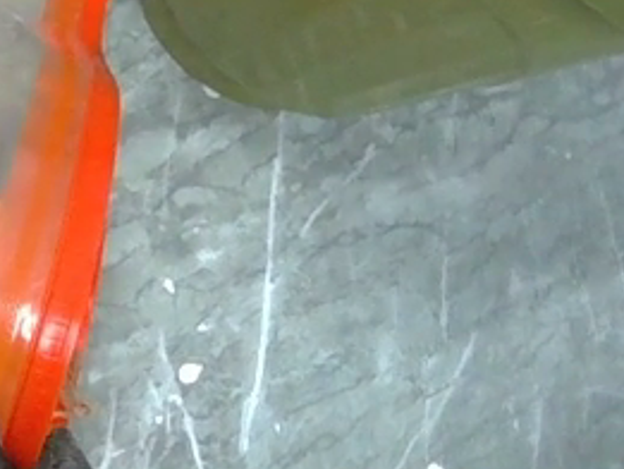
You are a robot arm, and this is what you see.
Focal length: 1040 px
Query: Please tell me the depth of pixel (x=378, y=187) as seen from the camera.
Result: 15.2 inches
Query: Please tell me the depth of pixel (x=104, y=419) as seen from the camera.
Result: 12.3 inches
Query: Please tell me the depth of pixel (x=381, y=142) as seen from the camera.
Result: 15.3 inches
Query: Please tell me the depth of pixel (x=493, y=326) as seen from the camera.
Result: 16.1 inches
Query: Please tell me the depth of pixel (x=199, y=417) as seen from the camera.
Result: 13.1 inches
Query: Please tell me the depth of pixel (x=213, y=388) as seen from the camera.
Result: 13.3 inches
